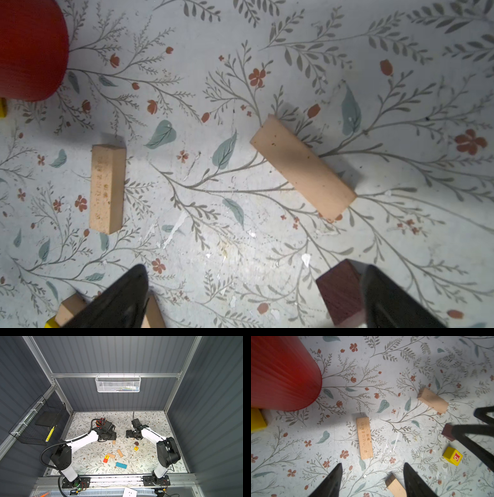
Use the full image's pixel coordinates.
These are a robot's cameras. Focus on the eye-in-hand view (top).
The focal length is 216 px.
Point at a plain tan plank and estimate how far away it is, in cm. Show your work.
Position in the image: (303, 168)
Opposite edges: (261, 126), (344, 210)
Span in pixels = sqrt((344 - 261)^2 + (210 - 126)^2) = 118 px
True span: about 7.5 cm
Depth = focal length * true span / span in pixels = 216 * 7.5 / 118 = 13.7 cm
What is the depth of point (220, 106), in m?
0.17
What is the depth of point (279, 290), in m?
0.17
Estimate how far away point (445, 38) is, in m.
0.13
